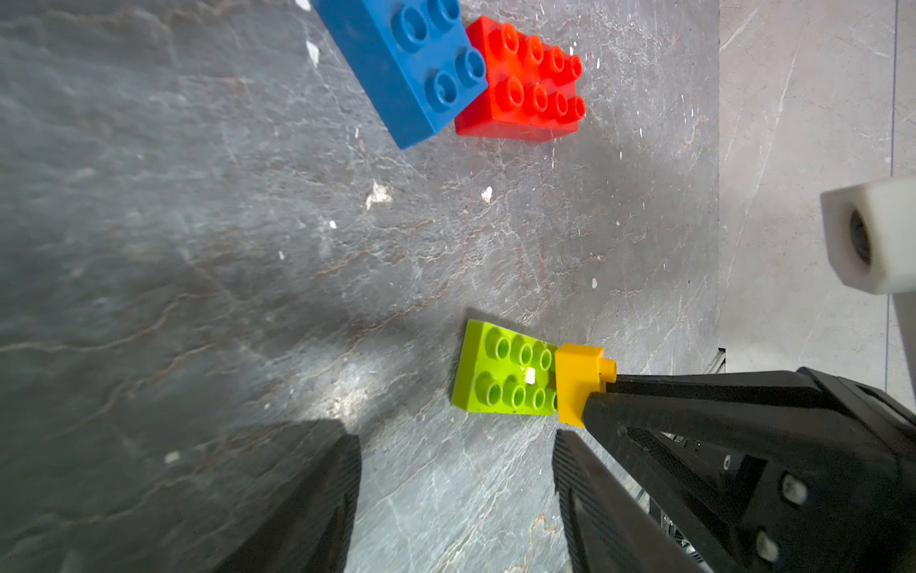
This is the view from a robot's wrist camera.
**Please report the left/right offset of the blue brick at (411, 65) from the gripper. Tell me briefly.**
From here, 12 millimetres to the left.

**How far should the end effector advance along its axis to be level with the blue brick at (411, 65)? Tell me briefly.**
Estimated 40 millimetres.

